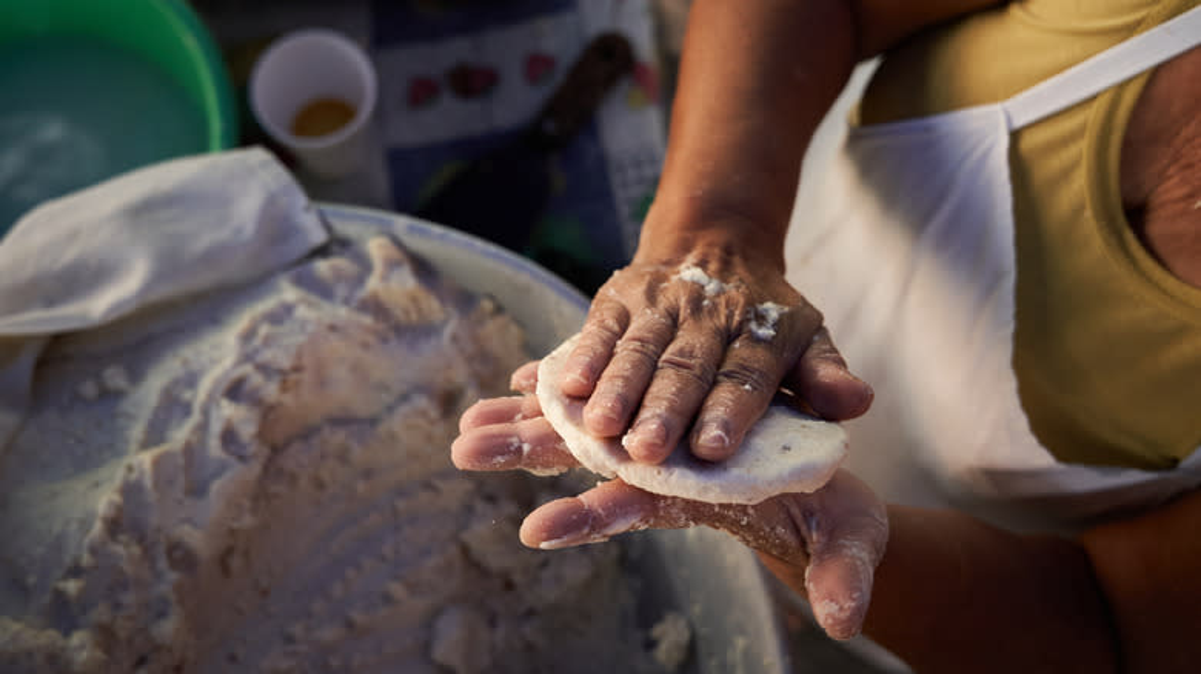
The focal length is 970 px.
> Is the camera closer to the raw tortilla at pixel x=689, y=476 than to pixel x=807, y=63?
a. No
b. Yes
b
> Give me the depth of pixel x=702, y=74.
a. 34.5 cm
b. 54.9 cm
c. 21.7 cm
b
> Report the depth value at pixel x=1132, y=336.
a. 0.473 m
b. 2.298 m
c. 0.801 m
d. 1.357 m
a
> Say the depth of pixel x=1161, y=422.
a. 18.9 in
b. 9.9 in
a
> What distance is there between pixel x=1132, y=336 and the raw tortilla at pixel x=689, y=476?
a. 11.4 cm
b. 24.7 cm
b
